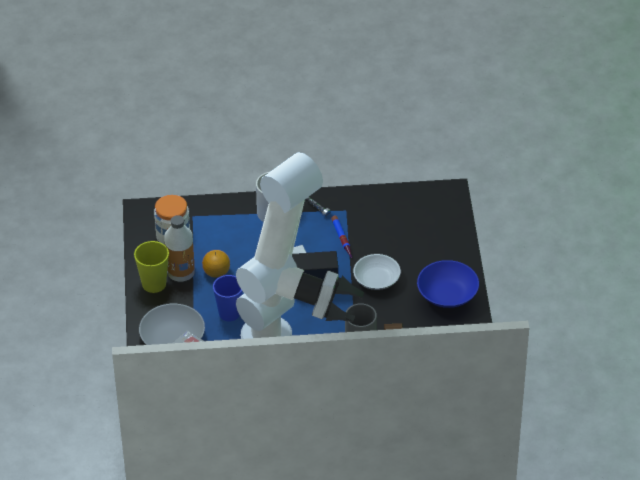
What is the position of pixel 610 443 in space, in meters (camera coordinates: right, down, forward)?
(0.729, 0.510, 5.809)

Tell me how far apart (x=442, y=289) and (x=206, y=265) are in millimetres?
547

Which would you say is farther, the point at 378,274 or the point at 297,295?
the point at 378,274

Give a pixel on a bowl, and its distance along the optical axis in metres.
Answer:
(448,283), 5.351 metres

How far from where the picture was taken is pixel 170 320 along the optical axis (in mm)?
5273

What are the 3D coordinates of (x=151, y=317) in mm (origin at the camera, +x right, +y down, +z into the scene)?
(-383, 176, 5261)

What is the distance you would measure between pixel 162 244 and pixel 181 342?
16.55 inches

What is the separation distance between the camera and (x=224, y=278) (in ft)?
17.235

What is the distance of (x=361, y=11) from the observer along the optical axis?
22.853 feet

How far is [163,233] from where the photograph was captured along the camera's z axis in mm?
5410

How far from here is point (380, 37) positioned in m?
6.883

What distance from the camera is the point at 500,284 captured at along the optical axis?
20.300 ft

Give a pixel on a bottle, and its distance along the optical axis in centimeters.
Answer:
[179,250], 529.1 centimeters

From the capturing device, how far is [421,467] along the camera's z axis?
5.042m

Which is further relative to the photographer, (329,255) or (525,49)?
(525,49)

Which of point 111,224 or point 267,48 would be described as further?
point 267,48

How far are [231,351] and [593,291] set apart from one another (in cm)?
171.3

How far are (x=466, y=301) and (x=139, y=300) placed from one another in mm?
751

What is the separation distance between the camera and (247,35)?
22.618ft
